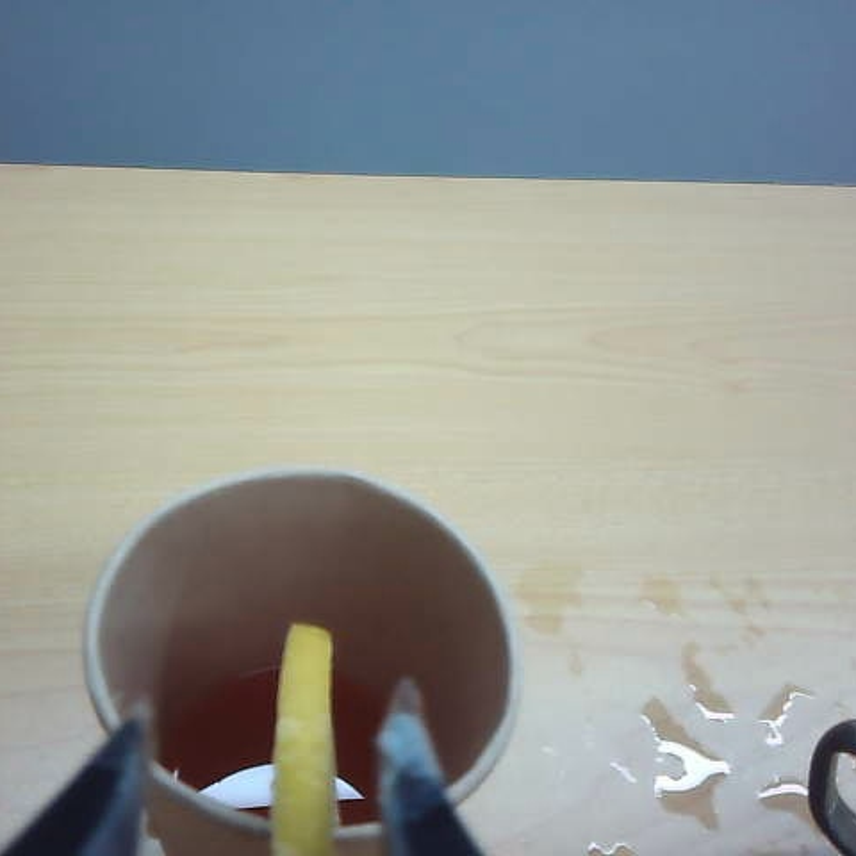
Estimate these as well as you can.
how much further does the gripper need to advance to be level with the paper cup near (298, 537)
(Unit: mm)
About 76 mm
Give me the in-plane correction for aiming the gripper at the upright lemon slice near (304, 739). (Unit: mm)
Right 5 mm, up 2 mm
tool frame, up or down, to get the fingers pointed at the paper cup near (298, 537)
Down
